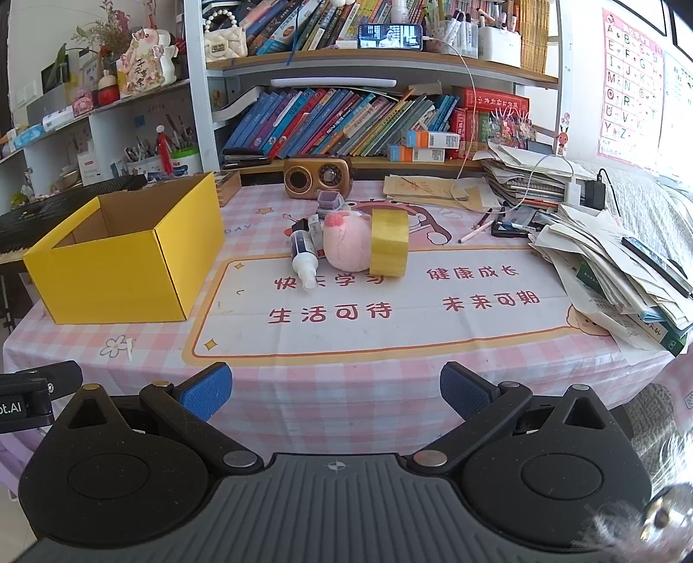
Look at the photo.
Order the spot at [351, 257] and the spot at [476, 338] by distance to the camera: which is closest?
spot at [476, 338]
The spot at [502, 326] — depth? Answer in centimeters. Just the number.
31.9
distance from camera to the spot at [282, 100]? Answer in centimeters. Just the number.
71.9
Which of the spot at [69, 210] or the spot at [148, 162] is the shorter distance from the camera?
spot at [69, 210]
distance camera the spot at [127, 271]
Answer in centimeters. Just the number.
29.9
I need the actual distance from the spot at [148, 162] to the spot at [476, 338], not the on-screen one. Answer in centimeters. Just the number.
100.0
